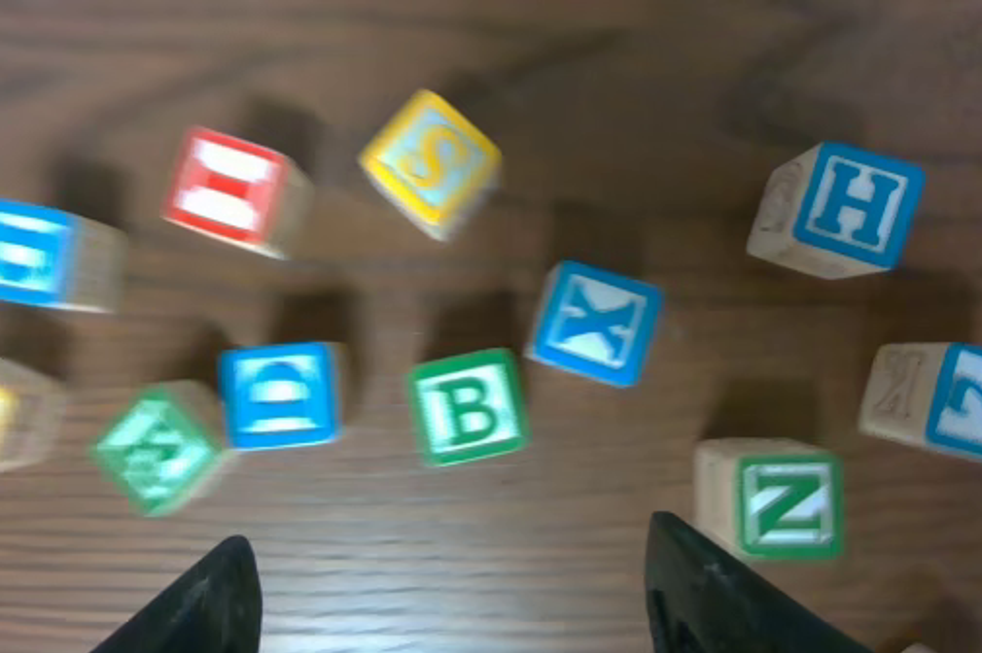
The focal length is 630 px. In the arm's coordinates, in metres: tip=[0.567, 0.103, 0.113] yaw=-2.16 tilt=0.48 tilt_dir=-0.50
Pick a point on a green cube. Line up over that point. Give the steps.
Green cube: at (463, 387)
Going straight down, the gripper lands at: (451, 467)
Error right in the image ≈ 0.004 m
Error up in the image ≈ 0.027 m
Image right, in the arm's axes = (cos(yaw), sin(yaw)) = (cos(-2.16), sin(-2.16)) = (-0.556, -0.831)
Image up, in the arm's axes = (-sin(yaw), cos(yaw)) = (0.831, -0.556)
Move = error right × image right + error up × image up = 0.004 × (-0.556, -0.831) + 0.027 × (0.831, -0.556) = (0.020, -0.018) m
Goal = tip + move = (0.567, 0.103) + (0.020, -0.018) = (0.587, 0.085) m
Length of the move = √(0.020² + (-0.018)²) = 0.027 m
Lined up already (within 0.02 m)? 0.027 ≥ 0.02, so no
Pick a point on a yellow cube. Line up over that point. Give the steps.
Yellow cube: at (428, 158)
Going straight down, the gripper lands at: (451, 467)
Error right in the image ≈ -0.006 m
Error up in the image ≈ 0.094 m
Image right, in the arm's axes = (cos(yaw), sin(yaw)) = (cos(-2.16), sin(-2.16)) = (-0.556, -0.831)
Image up, in the arm's axes = (-sin(yaw), cos(yaw)) = (0.831, -0.556)
Move = error right × image right + error up × image up = -0.006 × (-0.556, -0.831) + 0.094 × (0.831, -0.556) = (0.081, -0.047) m
Goal = tip + move = (0.567, 0.103) + (0.081, -0.047) = (0.648, 0.056) m
Length of the move = √(0.081² + (-0.047)²) = 0.094 m
Lined up already (within 0.02 m)? 0.094 ≥ 0.02, so no
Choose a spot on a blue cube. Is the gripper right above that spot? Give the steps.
Blue cube: at (601, 308)
Going straight down, the gripper lands at: (451, 467)
Error right in the image ≈ 0.043 m
Error up in the image ≈ 0.051 m
Image right, in the arm's axes = (cos(yaw), sin(yaw)) = (cos(-2.16), sin(-2.16)) = (-0.556, -0.831)
Image up, in the arm's axes = (-sin(yaw), cos(yaw)) = (0.831, -0.556)
Move = error right × image right + error up × image up = 0.043 × (-0.556, -0.831) + 0.051 × (0.831, -0.556) = (0.018, -0.064) m
Goal = tip + move = (0.567, 0.103) + (0.018, -0.064) = (0.585, 0.039) m
Length of the move = √(0.018² + (-0.064)²) = 0.066 m
Lined up (within 0.02 m)? 0.066 ≥ 0.02, so no
